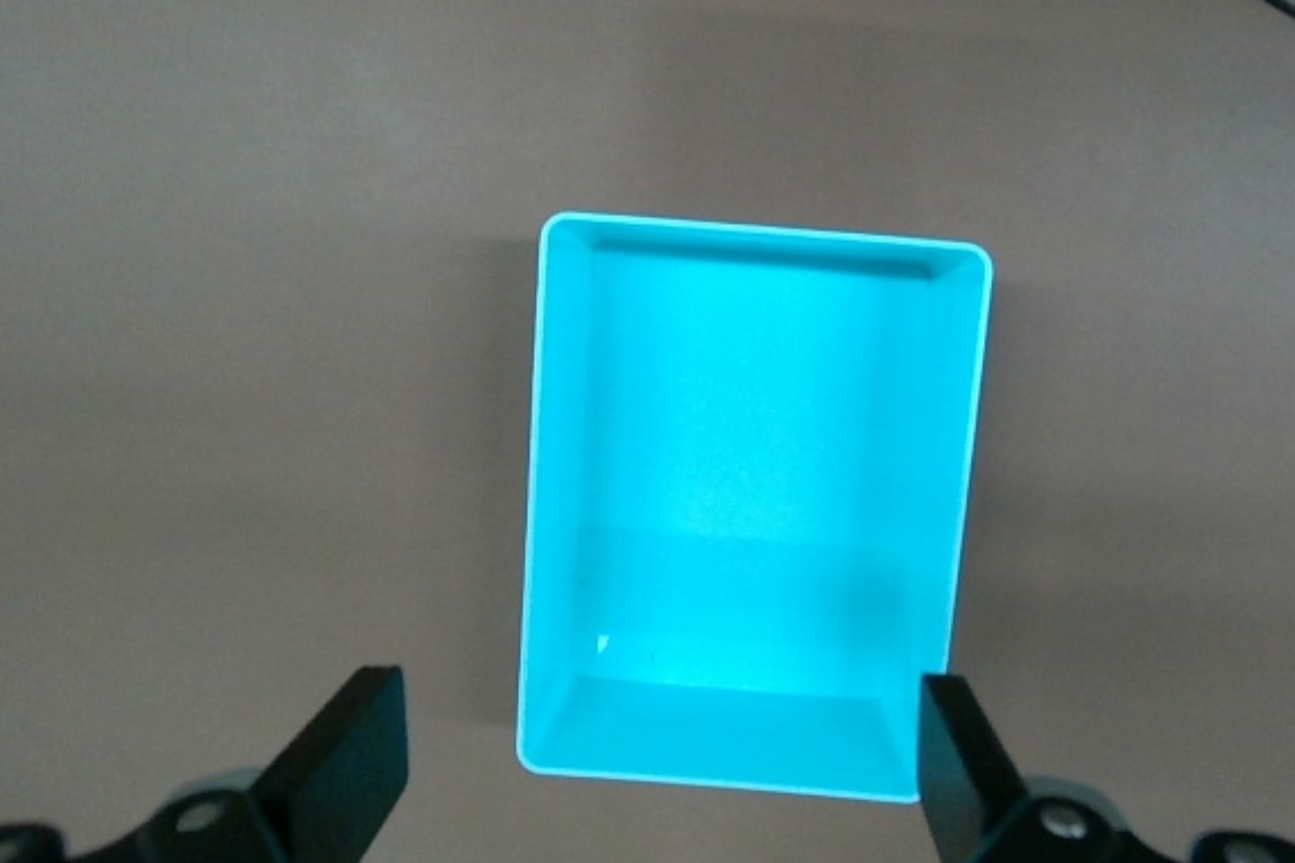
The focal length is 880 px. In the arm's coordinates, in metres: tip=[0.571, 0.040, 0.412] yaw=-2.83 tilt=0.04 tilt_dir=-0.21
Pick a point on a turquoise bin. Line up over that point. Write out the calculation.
Turquoise bin: pixel (755, 392)
Spot straight below the gripper: (727, 402)
Error right in the image ≈ 0.018 m
Error up in the image ≈ 0.007 m
Image right, in the arm's axes = (cos(yaw), sin(yaw)) = (cos(-2.83), sin(-2.83)) = (-0.952, -0.307)
Image up, in the arm's axes = (-sin(yaw), cos(yaw)) = (0.307, -0.952)
Move = error right × image right + error up × image up = 0.018 × (-0.952, -0.307) + 0.007 × (0.307, -0.952) = (-0.015, -0.012) m
Goal = tip + move = (0.571, 0.040) + (-0.015, -0.012) = (0.556, 0.028) m
Distance to move = √((-0.015)² + (-0.012)²) = 0.019 m
Lined up before moving (within 0.02 m)? 0.019 < 0.02, so yes
